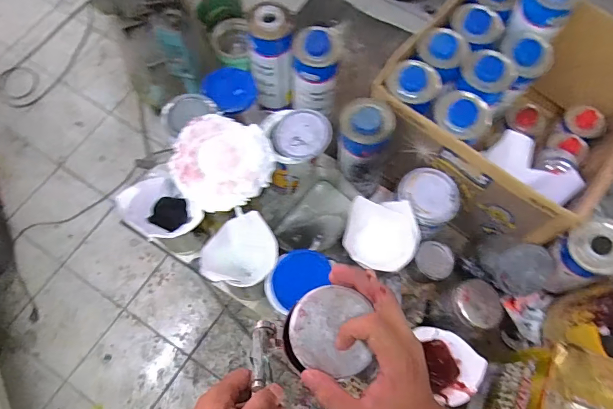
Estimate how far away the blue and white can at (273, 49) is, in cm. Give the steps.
Edge pixels: (270, 1), (270, 111)
True size: about 21.2 cm
Apparent size = 111 - 1 = 110 px
Focal length: about 390 px
Distance from the camera = focal length * true size / apparent size = 390 * 21.2 / 110 = 75.2 cm
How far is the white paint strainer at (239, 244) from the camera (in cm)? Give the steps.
Edge pixels: (199, 254), (279, 254)
True size: about 13.3 cm
Apparent size = 279 - 199 = 80 px
Distance from the camera = focal length * true size / apparent size = 390 * 13.3 / 80 = 64.8 cm
